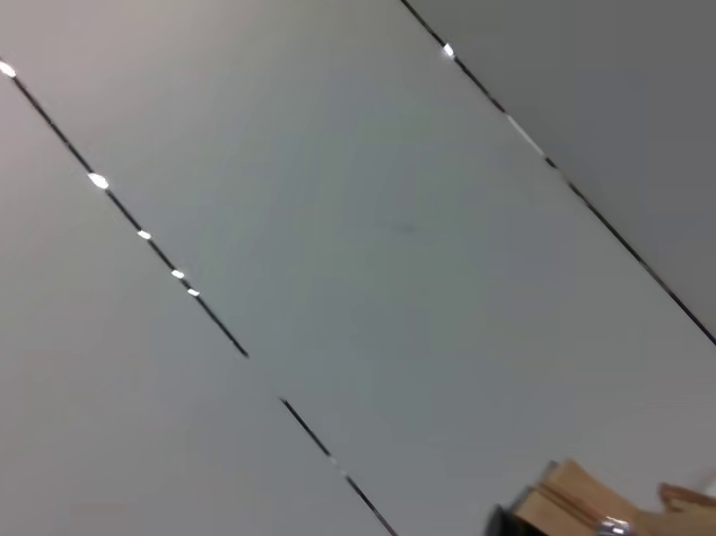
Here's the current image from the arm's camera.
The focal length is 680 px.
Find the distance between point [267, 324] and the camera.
0.675 metres
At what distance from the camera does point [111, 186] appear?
0.664 metres
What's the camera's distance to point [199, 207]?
0.683 metres
